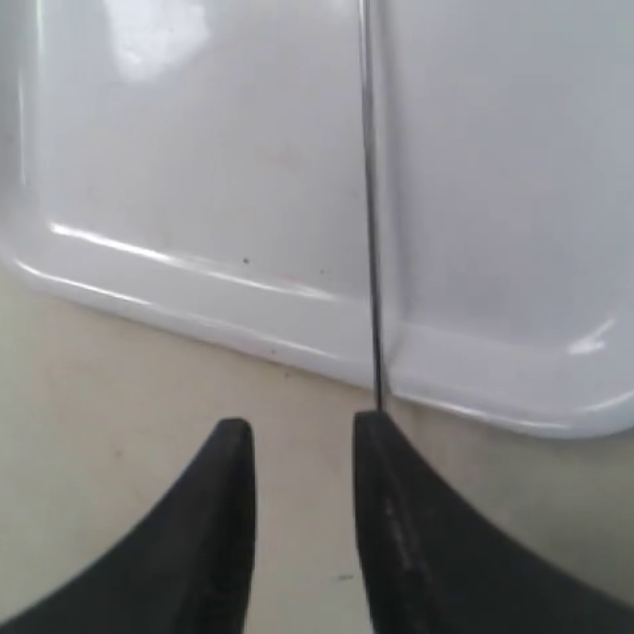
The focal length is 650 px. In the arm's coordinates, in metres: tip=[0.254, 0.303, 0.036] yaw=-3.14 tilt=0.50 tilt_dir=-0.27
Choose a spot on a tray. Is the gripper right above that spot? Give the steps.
Tray: at (164, 159)
Spot straight below the gripper: (381, 398)
Gap right in the picture: about -0.066 m
Gap up in the picture: about 0.054 m
Picture right, in the arm's axes = (cos(yaw), sin(yaw)) = (cos(-3.14), sin(-3.14)) = (-1.000, -0.002)
Picture up, in the arm's axes = (-sin(yaw), cos(yaw)) = (0.002, -1.000)
Move = gap right * picture right + gap up * picture up = -0.066 * (-1.000, -0.002) + 0.054 * (0.002, -1.000) = (0.066, -0.054) m
Target = tip + move = (0.254, 0.303) + (0.066, -0.054) = (0.320, 0.249) m
Length of the move = sqrt(0.066^2 + (-0.054)^2) = 0.085 m
Lined up (within 0.02 m)? 0.085 >= 0.02, so no
